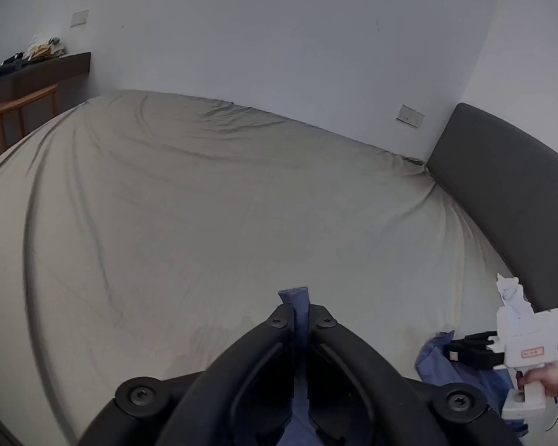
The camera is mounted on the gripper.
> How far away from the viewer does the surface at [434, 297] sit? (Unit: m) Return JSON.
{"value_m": 0.397}
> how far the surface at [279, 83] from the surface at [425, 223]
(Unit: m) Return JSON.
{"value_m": 0.934}
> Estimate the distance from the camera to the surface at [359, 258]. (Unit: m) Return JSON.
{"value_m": 0.442}
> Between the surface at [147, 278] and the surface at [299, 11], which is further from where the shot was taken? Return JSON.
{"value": "surface at [299, 11]"}
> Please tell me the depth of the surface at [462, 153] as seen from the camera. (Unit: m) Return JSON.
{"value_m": 0.877}
